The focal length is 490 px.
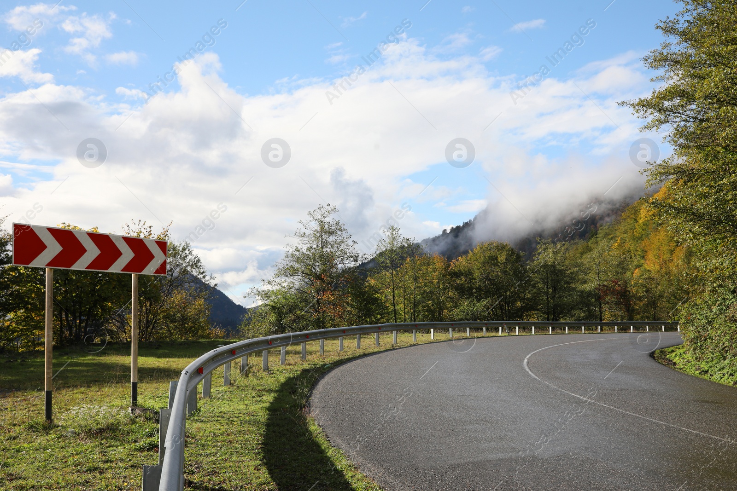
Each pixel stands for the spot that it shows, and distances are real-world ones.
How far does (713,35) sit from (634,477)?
13.4 metres

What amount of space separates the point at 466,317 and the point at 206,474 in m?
52.6

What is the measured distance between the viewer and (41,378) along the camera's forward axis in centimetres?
1211

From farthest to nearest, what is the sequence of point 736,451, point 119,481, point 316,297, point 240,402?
point 316,297, point 240,402, point 736,451, point 119,481

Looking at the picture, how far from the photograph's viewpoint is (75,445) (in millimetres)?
5652

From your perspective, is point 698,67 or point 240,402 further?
point 698,67

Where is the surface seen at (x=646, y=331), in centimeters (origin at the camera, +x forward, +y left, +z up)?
(4419, -2480, -766)

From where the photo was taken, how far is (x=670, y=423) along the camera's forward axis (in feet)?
23.9

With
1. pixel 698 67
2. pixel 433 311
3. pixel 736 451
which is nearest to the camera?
pixel 736 451

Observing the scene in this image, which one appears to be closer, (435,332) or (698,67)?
(698,67)

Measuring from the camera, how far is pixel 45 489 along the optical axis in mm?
4344

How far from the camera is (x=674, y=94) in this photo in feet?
46.5

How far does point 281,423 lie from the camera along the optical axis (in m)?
7.08

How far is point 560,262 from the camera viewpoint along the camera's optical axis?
69312 mm

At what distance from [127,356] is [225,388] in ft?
30.8

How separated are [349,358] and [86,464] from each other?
10663 millimetres

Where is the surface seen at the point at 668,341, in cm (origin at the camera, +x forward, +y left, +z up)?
(2650, -1606, -513)

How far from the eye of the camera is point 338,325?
33312 mm

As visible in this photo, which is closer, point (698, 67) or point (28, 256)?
point (28, 256)

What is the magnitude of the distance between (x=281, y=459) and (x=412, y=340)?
729 inches

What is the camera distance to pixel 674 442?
6.21 metres

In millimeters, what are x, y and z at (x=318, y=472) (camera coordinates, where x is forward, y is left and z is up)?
(5051, 510, -2324)

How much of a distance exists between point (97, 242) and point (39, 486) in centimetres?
420
